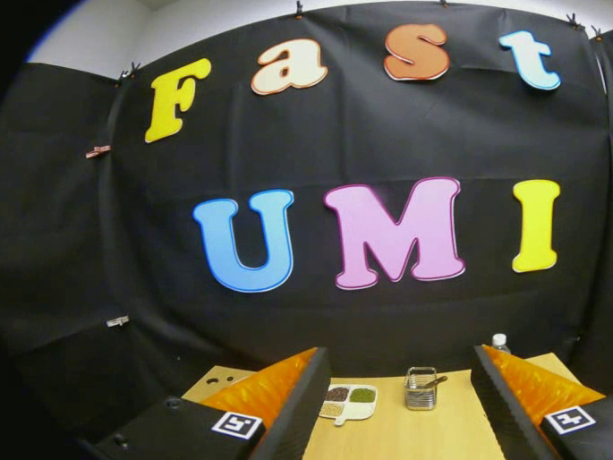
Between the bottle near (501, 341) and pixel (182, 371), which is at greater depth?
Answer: pixel (182, 371)
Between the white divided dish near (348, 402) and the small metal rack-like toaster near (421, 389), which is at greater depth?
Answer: the white divided dish
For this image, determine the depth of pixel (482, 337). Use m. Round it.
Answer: 0.68 m
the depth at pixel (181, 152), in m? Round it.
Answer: 0.88 m
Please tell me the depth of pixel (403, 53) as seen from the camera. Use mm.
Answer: 680 mm
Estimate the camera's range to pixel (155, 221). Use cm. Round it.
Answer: 92 cm
